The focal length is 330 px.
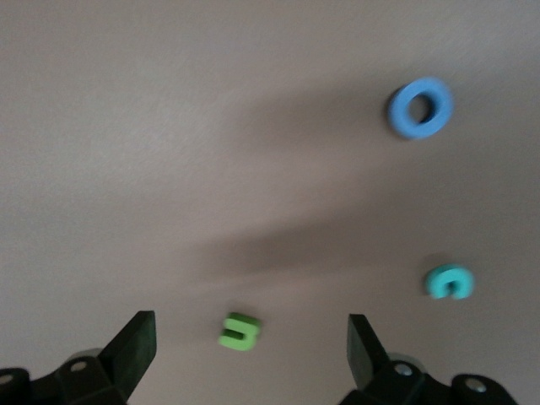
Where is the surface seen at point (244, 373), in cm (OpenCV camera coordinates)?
(-2.2, 12.9, 25.0)

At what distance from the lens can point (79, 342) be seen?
24.6 centimetres

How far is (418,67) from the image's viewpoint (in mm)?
192

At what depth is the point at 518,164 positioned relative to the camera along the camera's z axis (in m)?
0.20

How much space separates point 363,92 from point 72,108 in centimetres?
18.0

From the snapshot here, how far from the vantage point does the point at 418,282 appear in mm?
227

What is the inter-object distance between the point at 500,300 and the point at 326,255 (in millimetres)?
130

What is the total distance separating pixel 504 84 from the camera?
194 millimetres

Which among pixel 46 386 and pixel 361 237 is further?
pixel 361 237

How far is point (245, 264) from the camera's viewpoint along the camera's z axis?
0.744ft

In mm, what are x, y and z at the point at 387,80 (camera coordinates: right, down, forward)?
(69, -75, 195)

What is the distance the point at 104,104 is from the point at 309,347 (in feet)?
0.71

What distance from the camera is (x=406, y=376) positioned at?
0.330ft

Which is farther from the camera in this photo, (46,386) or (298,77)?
(298,77)

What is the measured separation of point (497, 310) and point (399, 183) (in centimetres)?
12.2

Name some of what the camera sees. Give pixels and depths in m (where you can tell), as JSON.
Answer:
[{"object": "small green letter", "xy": [240, 330], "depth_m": 0.233}, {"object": "blue ring letter", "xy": [420, 108]}]

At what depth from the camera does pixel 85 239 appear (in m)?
0.22
